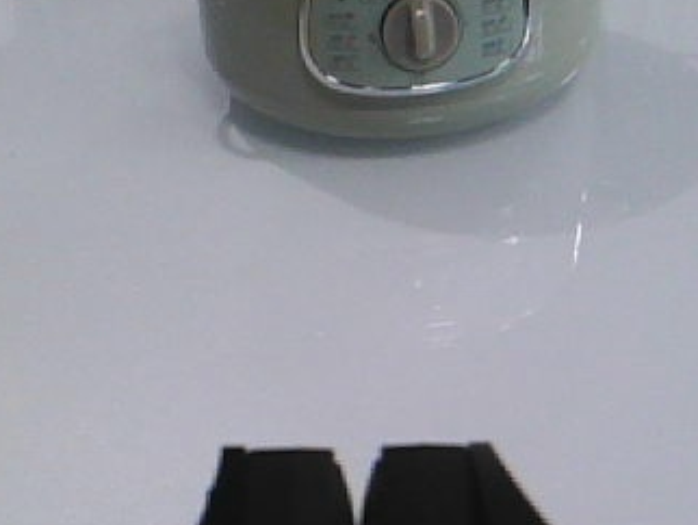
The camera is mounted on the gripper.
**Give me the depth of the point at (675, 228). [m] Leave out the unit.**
0.532

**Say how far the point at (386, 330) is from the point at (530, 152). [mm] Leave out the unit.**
173

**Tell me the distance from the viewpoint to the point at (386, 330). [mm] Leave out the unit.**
482

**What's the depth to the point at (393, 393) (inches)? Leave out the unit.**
17.6

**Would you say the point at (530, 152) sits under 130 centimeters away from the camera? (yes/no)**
yes

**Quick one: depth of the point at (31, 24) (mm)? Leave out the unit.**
787

